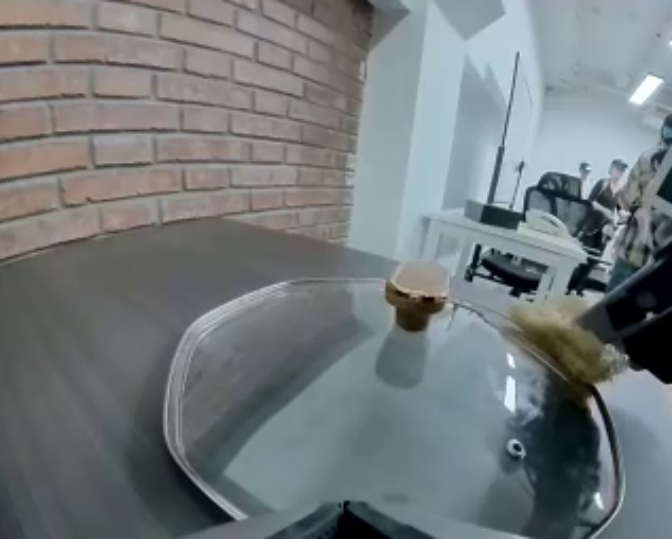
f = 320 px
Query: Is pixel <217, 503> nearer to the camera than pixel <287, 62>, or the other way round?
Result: pixel <217, 503>
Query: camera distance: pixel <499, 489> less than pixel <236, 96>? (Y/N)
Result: Y
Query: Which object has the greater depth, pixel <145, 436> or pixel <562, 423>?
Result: pixel <562, 423>
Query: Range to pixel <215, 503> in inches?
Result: 4.2
